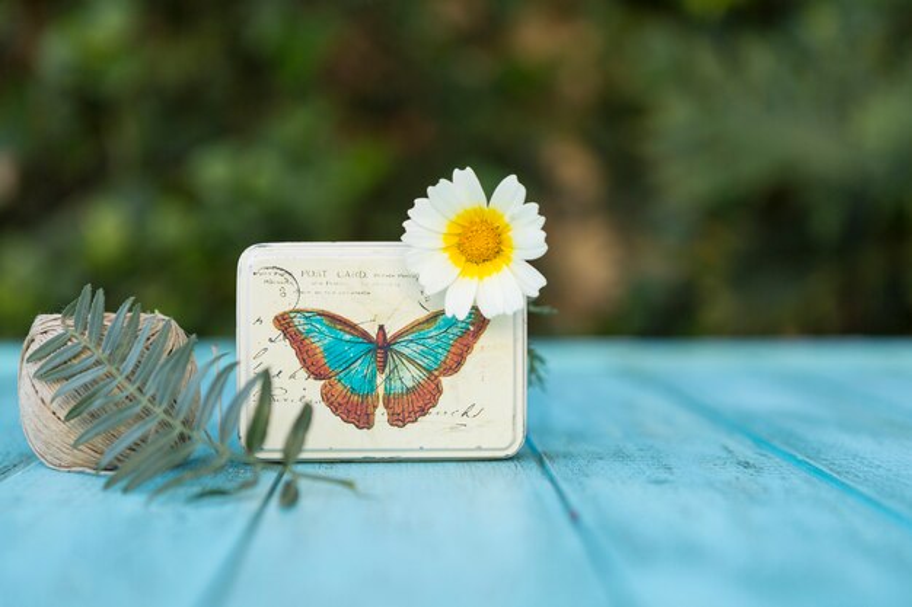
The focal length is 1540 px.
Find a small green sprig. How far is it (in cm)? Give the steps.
Position in the image: (162, 405)
Edges: (51, 338), (351, 486)
Size in pixels = √((351 - 51)² + (486 - 338)²) = 335 px
Physical size ≈ 12.2 cm
Distance from the camera = focal length · physical size / size in pixels = 1540 · 12.2 / 335 = 56.1 cm
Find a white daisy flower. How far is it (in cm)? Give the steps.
Position in the image: (477, 245)
Edges: (427, 189), (526, 296)
Size in pixels = √((526 - 427)² + (296 - 189)²) = 146 px
Physical size ≈ 5.4 cm
Distance from the camera = focal length · physical size / size in pixels = 1540 · 5.4 / 146 = 57.0 cm
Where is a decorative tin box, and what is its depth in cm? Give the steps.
Position in the image: (375, 357)
Edges: (238, 293), (523, 424)
Size in pixels = √((523 - 238)² + (424 - 293)²) = 314 px
Physical size ≈ 12.0 cm
Distance from the camera = focal length · physical size / size in pixels = 1540 · 12.0 / 314 = 58.9 cm
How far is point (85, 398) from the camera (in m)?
0.555
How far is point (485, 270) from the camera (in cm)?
57.5
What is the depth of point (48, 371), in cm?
56.6
